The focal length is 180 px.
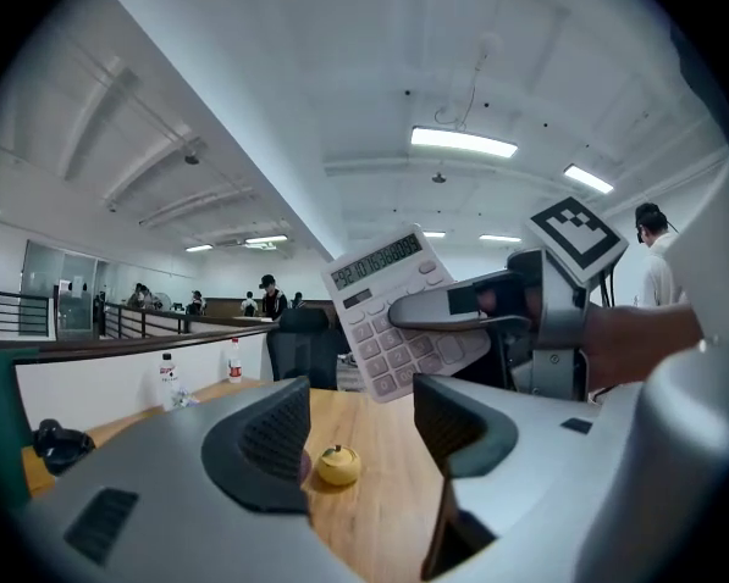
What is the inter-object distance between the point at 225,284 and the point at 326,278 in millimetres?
6108

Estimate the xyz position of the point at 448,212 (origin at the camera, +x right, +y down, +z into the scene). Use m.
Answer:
(1.959, -1.818, 3.869)

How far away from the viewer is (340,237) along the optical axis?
3950 millimetres

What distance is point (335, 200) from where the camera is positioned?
3309 mm

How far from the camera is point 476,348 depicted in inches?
5.14

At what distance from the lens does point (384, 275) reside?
18.0 cm

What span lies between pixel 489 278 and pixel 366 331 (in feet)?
0.360

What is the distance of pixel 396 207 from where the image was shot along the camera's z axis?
3813mm

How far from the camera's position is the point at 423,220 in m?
4.235

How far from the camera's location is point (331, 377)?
46.08 inches

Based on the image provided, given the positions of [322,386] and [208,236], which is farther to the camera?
[208,236]

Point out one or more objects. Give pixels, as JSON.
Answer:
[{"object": "small yellow fruit", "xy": [337, 464]}]

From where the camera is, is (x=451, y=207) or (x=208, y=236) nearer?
(x=451, y=207)

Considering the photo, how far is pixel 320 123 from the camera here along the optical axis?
1.889 m

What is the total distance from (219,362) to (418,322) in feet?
3.282

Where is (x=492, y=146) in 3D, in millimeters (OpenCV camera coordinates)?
(1332, -1480, 1375)

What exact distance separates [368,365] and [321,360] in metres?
1.146

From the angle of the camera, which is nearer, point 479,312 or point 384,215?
point 479,312
